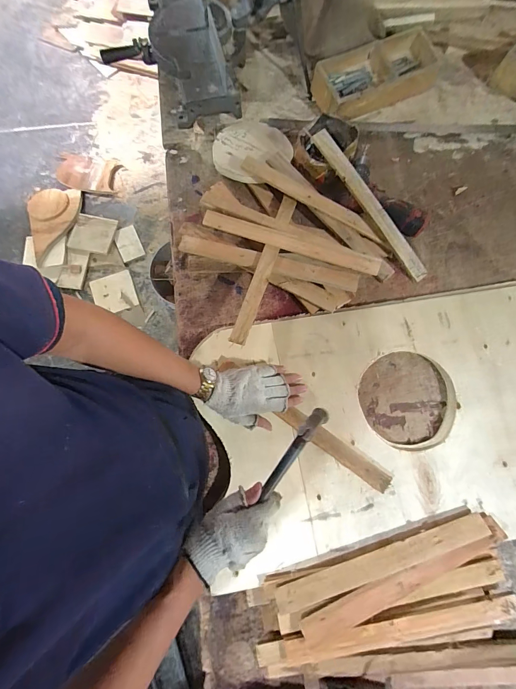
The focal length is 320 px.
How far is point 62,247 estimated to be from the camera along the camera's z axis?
1.445 metres

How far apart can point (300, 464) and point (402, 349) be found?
29.8cm

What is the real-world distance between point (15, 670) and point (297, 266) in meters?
0.612

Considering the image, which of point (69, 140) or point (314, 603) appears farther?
point (69, 140)

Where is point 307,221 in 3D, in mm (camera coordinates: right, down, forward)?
(109, -269, 693)

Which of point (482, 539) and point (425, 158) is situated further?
point (425, 158)

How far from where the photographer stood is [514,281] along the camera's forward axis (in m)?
0.649

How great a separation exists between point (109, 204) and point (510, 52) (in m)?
1.560

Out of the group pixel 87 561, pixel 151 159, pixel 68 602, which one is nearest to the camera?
pixel 68 602

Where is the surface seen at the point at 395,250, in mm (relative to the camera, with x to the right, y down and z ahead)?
(288, -197, 663)

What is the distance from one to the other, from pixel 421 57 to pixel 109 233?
1.323 m

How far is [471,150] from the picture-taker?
2.396 feet

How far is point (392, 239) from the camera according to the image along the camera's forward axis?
66.1 cm

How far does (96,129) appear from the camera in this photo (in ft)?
5.362

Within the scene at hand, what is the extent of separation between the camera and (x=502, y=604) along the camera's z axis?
1.625 ft

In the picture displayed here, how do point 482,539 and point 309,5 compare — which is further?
point 309,5

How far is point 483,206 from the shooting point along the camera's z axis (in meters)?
0.705

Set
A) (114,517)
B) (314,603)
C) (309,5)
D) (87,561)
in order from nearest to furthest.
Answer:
(87,561), (114,517), (314,603), (309,5)

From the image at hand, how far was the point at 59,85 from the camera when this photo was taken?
1.743 metres

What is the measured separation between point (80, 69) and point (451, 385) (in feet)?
7.727

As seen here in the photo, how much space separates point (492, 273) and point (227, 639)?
0.852 m

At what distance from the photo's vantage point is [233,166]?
0.693 meters

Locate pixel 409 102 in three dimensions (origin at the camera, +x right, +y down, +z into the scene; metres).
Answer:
(0.365, -0.583, 0.760)
